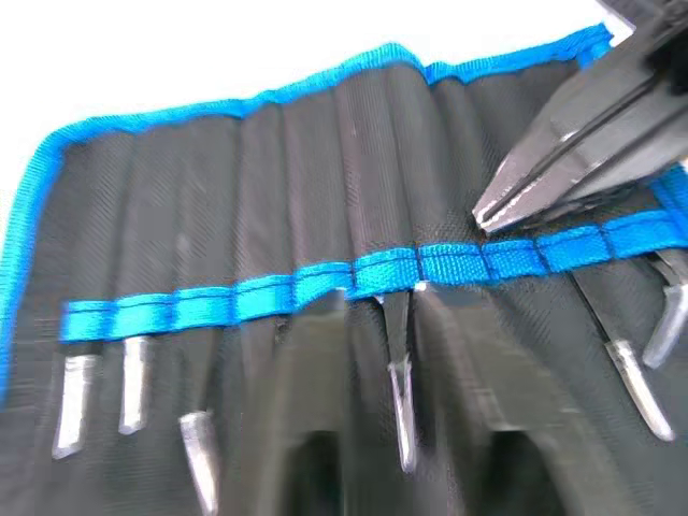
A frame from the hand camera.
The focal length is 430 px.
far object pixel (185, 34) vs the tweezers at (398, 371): pixel (185, 34)
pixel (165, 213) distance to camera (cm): 13.2
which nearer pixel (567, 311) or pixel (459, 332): pixel (459, 332)
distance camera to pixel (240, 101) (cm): 15.6
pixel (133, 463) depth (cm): 10.2
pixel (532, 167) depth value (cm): 12.1
